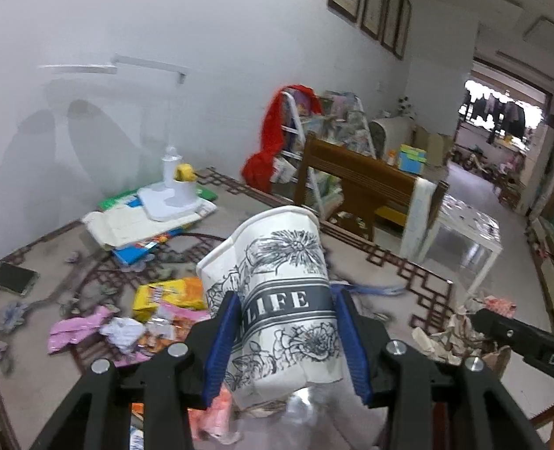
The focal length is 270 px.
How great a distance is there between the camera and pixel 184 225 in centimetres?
62.8

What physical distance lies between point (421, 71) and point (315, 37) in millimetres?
2506

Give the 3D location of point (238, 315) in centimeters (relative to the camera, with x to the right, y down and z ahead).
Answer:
(-1.6, 3.8, 11.0)

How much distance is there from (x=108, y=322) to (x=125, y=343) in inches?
3.31

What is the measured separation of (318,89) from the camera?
138.2 centimetres

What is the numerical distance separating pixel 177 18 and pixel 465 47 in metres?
3.440

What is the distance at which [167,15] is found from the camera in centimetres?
55.4

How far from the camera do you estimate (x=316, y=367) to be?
9.6cm

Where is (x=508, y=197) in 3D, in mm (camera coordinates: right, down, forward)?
(3974, -500, 3375)

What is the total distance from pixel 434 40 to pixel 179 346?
12.472ft

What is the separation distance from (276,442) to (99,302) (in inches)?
15.26

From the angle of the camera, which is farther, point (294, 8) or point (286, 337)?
point (294, 8)

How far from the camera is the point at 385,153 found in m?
1.888

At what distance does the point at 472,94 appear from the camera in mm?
3950

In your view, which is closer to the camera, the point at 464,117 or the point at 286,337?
the point at 286,337

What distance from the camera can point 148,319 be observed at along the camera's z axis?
39.7cm

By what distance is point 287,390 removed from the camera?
0.301 feet

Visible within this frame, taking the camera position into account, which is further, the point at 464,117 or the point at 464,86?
the point at 464,117

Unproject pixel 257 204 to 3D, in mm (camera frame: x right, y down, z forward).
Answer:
(-56, -59, 783)

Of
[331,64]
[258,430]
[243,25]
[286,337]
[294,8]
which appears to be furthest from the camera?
[331,64]

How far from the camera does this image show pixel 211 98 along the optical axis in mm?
858

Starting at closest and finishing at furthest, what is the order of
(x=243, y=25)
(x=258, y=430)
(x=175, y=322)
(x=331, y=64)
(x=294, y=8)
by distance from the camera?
(x=258, y=430) < (x=175, y=322) < (x=243, y=25) < (x=294, y=8) < (x=331, y=64)

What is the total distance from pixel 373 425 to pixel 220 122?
1001mm
